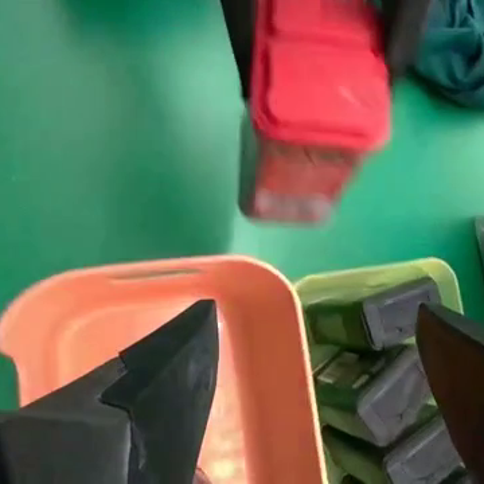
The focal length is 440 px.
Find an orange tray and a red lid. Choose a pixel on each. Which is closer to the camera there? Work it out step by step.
Orange tray: at (96, 308), depth ≈ 26.3 cm
Red lid: at (338, 20), depth ≈ 16.0 cm
Compare the depths: 16.0 < 26.3
Answer: red lid
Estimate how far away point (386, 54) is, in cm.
16.0
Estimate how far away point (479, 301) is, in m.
0.392
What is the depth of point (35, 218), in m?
0.272
